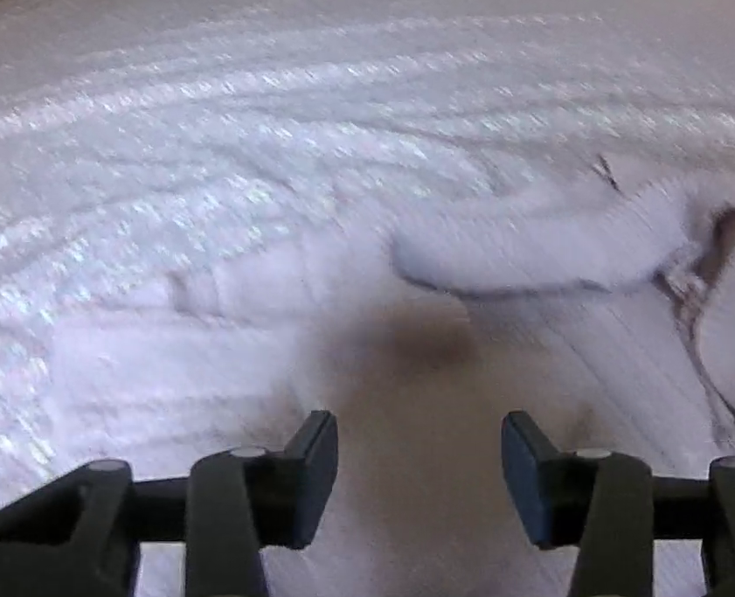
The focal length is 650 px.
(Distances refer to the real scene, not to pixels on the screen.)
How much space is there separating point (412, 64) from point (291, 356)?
355 mm

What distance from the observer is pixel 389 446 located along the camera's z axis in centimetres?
23.6

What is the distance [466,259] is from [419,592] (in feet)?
0.49

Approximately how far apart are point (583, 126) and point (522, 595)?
34.1cm

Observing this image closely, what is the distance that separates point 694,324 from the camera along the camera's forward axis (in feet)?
0.85

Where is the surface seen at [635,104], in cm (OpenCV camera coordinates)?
(20.6, -15.0, 45.7)

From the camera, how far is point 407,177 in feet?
1.27

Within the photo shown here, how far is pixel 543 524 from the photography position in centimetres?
9.8

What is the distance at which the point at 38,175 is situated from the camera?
430 millimetres

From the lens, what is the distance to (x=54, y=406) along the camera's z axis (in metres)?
0.26

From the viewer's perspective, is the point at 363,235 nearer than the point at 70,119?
Yes

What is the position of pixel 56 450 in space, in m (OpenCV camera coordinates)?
(-0.129, 0.063, 0.241)

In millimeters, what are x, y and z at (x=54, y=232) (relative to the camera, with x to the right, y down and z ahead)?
(-192, -38, 363)

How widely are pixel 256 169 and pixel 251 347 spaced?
0.541ft

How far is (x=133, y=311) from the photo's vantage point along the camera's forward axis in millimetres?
301

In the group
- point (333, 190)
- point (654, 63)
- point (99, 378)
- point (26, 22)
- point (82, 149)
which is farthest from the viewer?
point (26, 22)

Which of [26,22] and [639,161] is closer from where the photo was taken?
[639,161]

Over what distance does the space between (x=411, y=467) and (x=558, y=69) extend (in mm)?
420

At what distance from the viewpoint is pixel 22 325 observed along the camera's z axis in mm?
299

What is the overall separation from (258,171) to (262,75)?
0.556 feet

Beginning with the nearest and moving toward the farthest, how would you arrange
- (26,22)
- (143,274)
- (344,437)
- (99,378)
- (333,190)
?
(344,437), (99,378), (143,274), (333,190), (26,22)

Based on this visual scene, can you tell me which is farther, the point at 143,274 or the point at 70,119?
the point at 70,119

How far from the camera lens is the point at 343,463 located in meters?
0.23
